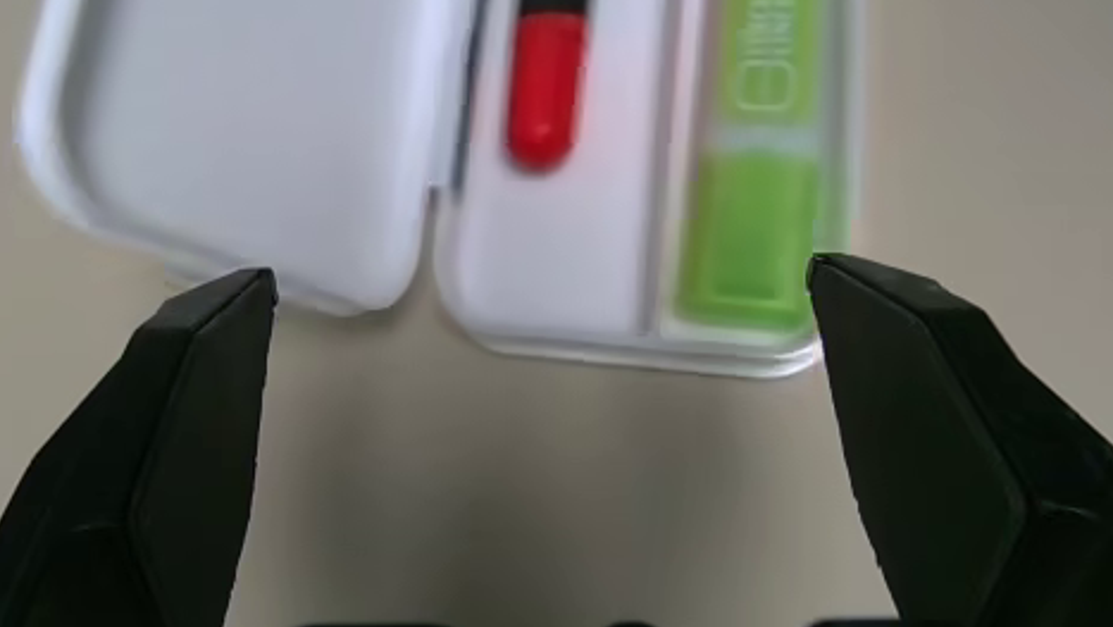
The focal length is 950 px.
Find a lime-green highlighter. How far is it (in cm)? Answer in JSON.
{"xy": [747, 246], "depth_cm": 19.9}
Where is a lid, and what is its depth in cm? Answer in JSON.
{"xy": [244, 84], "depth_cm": 18.4}
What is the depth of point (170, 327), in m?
0.103
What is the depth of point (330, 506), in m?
0.207
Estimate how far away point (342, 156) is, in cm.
20.4
